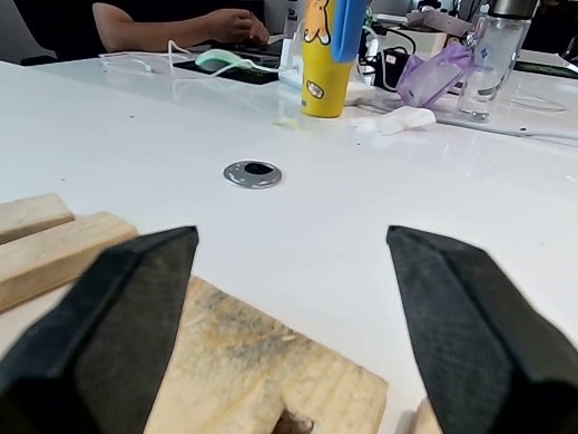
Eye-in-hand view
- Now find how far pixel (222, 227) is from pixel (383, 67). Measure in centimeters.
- Best guess: 62.8 centimeters.
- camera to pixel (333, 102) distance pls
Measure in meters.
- Around 0.529 meters.
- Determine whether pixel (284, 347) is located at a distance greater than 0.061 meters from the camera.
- Yes.
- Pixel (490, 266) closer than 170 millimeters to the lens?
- Yes.
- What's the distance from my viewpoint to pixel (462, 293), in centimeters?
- It's about 6.4 centimeters away.
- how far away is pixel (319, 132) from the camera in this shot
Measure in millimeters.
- It's about 476 millimeters away.
